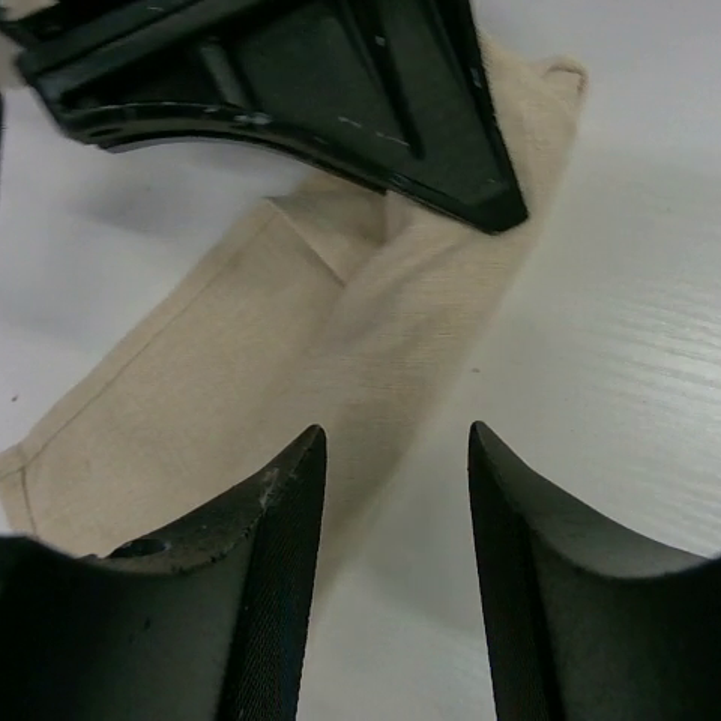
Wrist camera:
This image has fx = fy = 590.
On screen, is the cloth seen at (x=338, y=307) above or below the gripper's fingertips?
above
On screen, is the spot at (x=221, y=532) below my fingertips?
yes
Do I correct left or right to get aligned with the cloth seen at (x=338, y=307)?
left
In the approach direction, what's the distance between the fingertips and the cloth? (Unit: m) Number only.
0.057
